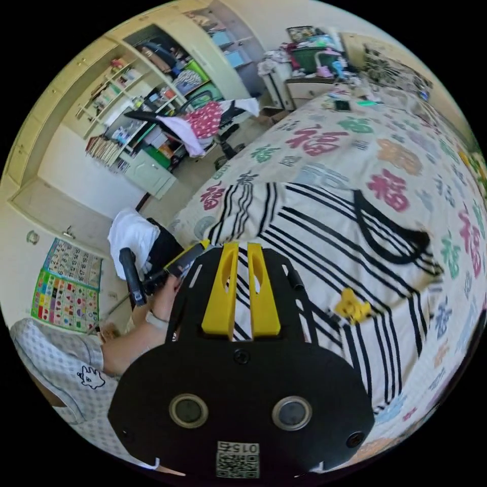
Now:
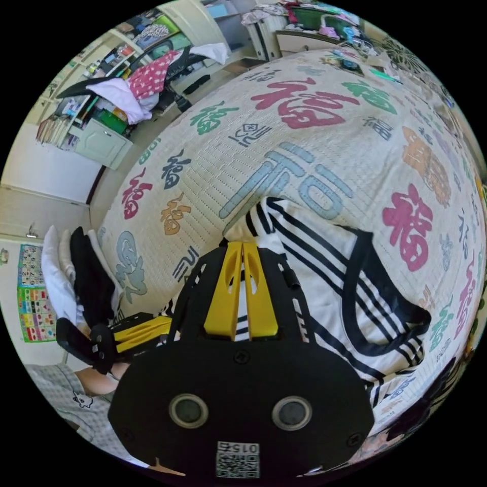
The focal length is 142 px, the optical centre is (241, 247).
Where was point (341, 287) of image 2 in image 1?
[353, 216]
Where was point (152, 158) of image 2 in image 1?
[225, 175]
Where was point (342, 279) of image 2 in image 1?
[352, 212]
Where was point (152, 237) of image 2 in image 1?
[233, 215]
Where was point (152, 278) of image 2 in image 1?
[231, 240]
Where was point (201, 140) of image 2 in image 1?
[261, 165]
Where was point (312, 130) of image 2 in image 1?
[322, 154]
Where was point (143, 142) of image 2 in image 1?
[186, 178]
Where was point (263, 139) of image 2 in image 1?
[298, 162]
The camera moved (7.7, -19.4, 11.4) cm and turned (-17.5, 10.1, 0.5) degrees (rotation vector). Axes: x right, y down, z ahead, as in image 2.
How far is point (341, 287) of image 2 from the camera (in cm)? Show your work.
Match in image 1: (353, 216)
Lens distortion: too large to triangulate
Depth by eye ≈ 14.3 cm
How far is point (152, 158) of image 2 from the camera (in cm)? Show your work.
Match in image 1: (225, 175)
Lens distortion: too large to triangulate
Depth by eye ≈ 27.5 cm
